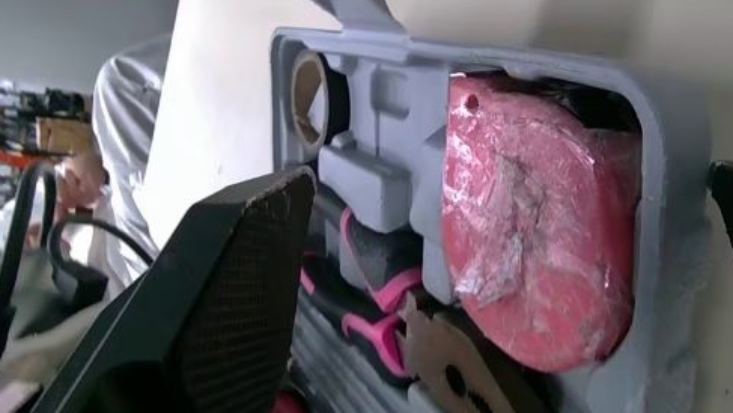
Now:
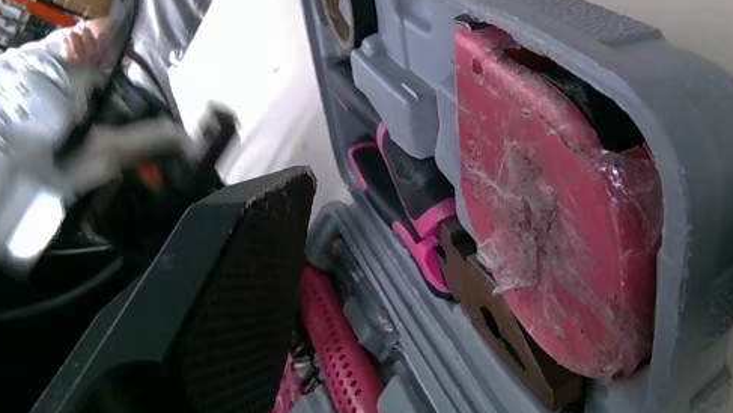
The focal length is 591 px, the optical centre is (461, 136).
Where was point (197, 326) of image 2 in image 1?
on the gripper
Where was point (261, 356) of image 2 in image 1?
on the gripper
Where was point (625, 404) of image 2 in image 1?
on the gripper
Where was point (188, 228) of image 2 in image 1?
on the gripper
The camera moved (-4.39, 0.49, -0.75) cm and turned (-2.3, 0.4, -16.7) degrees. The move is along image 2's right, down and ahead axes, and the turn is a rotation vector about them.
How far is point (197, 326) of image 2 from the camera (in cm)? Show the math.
Same point in image 1: it moves with the camera, so can't triangulate
Depth by eye ~ 6.1 cm
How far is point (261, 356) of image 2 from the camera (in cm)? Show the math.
Same point in image 1: it moves with the camera, so can't triangulate
Depth by eye ~ 7.5 cm
